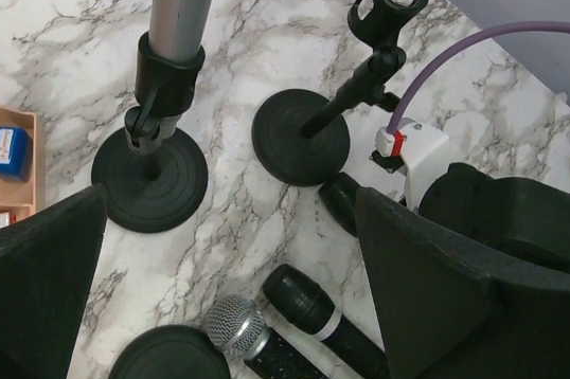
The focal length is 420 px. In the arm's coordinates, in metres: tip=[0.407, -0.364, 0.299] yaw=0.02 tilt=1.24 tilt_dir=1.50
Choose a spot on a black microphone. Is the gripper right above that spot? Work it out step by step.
Black microphone: at (299, 298)
Going straight down, the gripper lands at: (173, 260)
Offset right in the image ≈ 0.113 m
Offset up in the image ≈ -0.034 m
Image right, in the arm's axes = (cos(yaw), sin(yaw)) = (cos(0.02), sin(0.02)) = (1.000, 0.020)
Image up, in the arm's axes = (-sin(yaw), cos(yaw)) = (-0.020, 1.000)
Move = offset right × image right + offset up × image up = 0.113 × (1.000, 0.020) + (-0.034) × (-0.020, 1.000) = (0.114, -0.032) m
New position = tip + move = (0.407, -0.364) + (0.114, -0.032) = (0.521, -0.396) m
Length of the move = √(0.114² + (-0.032)²) = 0.118 m
Lined up (within 0.02 m)? 0.118 ≥ 0.02, so no
